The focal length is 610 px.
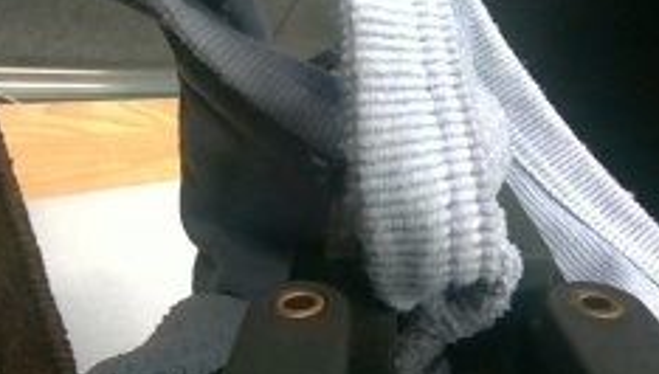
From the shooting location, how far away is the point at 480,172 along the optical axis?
0.258 feet

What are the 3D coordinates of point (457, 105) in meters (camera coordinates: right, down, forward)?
(0.017, -0.011, 0.080)

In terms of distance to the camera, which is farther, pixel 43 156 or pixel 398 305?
pixel 43 156

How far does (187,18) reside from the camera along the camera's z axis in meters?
0.11

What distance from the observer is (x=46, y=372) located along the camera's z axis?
212 mm

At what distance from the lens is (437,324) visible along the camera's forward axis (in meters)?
0.08

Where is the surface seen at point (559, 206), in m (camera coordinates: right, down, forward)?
(0.045, 0.004, 0.118)

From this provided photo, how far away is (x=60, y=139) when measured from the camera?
43.3cm

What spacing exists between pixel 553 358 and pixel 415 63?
0.04m

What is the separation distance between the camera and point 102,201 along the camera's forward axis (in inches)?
15.39

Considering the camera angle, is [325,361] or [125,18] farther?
[125,18]

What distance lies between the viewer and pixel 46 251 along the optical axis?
35.3 cm

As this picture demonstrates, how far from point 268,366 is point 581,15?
131.1cm

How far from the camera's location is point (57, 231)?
36.3 cm

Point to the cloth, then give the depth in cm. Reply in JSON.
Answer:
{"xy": [421, 119], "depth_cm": 7.8}

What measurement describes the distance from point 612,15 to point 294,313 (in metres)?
1.27

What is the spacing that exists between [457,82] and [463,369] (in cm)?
4.0

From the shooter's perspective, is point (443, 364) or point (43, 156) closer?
point (443, 364)
